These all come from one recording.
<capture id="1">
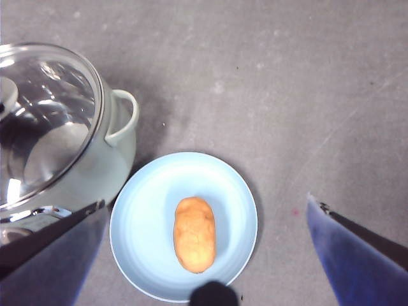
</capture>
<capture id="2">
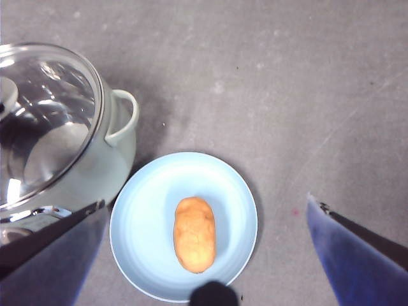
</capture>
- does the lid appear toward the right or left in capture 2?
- left
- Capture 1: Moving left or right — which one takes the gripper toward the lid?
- left
